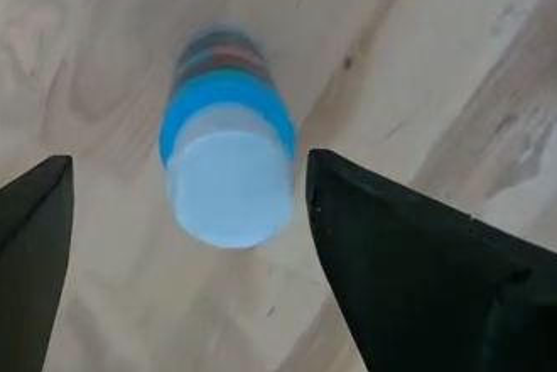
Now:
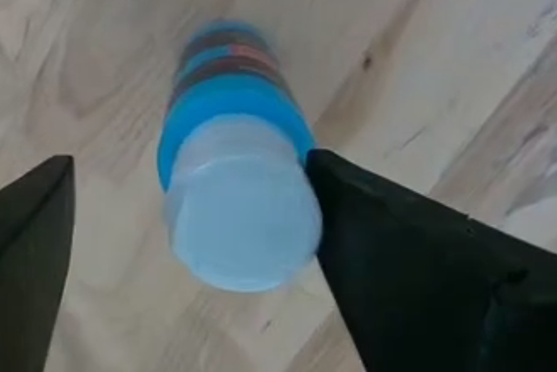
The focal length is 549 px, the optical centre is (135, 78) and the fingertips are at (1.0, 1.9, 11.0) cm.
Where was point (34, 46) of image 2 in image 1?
[47, 60]
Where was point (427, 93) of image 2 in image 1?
[405, 89]
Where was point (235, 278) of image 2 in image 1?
[227, 236]
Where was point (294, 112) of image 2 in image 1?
[277, 101]
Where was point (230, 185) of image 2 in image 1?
[220, 159]
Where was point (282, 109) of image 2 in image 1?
[266, 98]
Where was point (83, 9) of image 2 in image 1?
[89, 24]
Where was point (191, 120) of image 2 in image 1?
[185, 111]
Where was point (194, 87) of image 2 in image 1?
[188, 82]
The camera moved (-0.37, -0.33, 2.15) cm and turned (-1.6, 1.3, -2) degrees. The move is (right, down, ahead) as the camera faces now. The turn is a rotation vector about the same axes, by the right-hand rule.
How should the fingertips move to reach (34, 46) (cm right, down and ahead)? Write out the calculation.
Match in image 1: (47, 60)
Lens distortion: small
With the camera's turn undone = (47, 60) rotated by (1.6, -1.3, 2) degrees = (35, 41)
Shift in y = 41 - 46 = -5 px, too small to triangulate
Depth by eye ~ 20.3 cm
Right of the camera = (x - centre x) * depth / focal length = (34 - 135) * 20.3 / 549 = -3.7 cm
Down from the camera = (y - centre y) * depth / focal length = (46 - 78) * 20.3 / 549 = -1.2 cm
From the fingertips = (right, down, depth) - fingertips = (-3.7, -1.2, 20.3) - (1.0, 1.9, 11.0) = (-4.7, -3.1, 9.3) cm
Between the fingers? no
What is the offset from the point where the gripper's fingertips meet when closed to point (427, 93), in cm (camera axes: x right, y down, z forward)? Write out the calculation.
Match in image 1: (405, 89)
Lens distortion: small
With the camera's turn undone = (405, 89) rotated by (1.6, -1.3, 2) degrees = (389, 83)
Shift in x = 389 - 427 = -38 px
Pixels from centre = 389 - 135 = 254 px
Depth = (focal length * move right - pixels from centre * move ahead) / shift = (549 * (-0.37) - 254 * 2.15) / (-38) = (-203.13 - 546.1) / (-38) = -749.23 / (-38) = 19.7 cm
Right of the camera = (x - centre x) * depth / focal length = (427 - 135) * 19.7 / 549 = 10.5 cm
Down from the camera = (y - centre y) * depth / focal length = (93 - 78) * 19.7 / 549 = 0.5 cm
From the fingertips = (right, down, depth) - fingertips = (10.5, 0.5, 19.7) - (1.0, 1.9, 11.0) = (9.5, -1.4, 8.7) cm
Between the fingers? no
